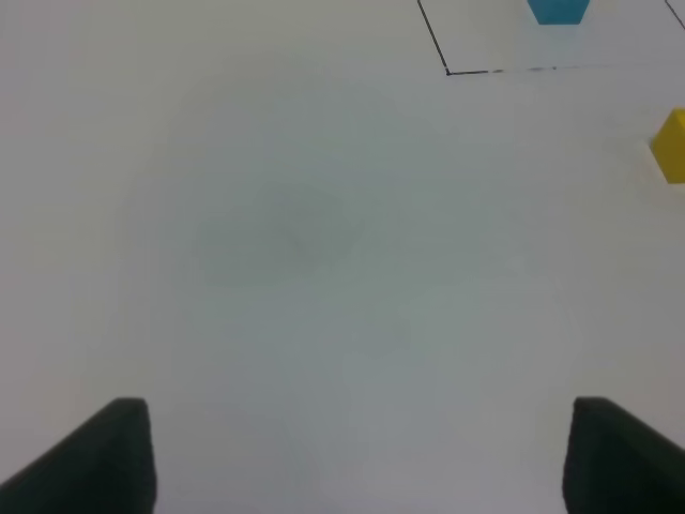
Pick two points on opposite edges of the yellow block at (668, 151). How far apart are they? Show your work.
True size ≈ 4.5 cm
Edges: (668, 118), (668, 181)
Size in pixels = 181 − 118 = 63 px
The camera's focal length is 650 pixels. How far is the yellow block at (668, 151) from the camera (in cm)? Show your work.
Depth = focal length × true size / size in pixels = 650 × 4.5 / 63 = 46.4 cm
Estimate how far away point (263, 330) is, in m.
0.38
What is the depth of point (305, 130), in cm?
47.8
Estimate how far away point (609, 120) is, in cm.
50.8
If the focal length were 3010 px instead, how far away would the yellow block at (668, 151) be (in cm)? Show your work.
Depth = focal length × true size / size in pixels = 3010 × 4.5 / 63 = 215.0 cm
